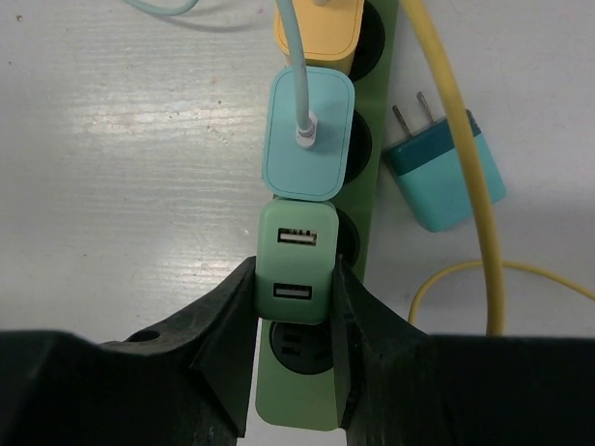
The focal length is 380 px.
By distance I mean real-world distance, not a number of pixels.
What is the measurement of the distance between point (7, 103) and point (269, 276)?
0.173 metres

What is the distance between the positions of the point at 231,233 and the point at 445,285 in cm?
11.6

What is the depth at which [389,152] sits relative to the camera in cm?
16.8

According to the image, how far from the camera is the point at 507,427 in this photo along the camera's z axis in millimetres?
29

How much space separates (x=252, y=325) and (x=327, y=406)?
0.181 ft

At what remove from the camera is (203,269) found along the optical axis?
20.2 cm

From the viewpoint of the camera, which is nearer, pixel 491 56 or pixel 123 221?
pixel 491 56

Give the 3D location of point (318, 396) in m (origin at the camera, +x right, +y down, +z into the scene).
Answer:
(0.002, 0.014, 0.031)

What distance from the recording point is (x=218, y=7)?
0.181 meters

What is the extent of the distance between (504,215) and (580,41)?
90 millimetres

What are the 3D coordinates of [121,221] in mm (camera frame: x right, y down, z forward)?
(-92, -1, 201)

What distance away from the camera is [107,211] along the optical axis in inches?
7.88

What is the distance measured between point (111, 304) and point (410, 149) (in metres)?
0.174

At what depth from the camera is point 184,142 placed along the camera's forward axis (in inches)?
7.58

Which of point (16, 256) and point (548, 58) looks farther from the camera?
point (16, 256)

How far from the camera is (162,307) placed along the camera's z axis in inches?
8.15

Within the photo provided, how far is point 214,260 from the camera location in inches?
7.93

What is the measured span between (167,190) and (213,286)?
0.055 metres

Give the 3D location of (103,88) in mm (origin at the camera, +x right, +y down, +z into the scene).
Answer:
(-96, -67, 190)

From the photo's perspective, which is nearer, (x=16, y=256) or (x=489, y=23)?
(x=489, y=23)

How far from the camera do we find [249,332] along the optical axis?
0.259 ft
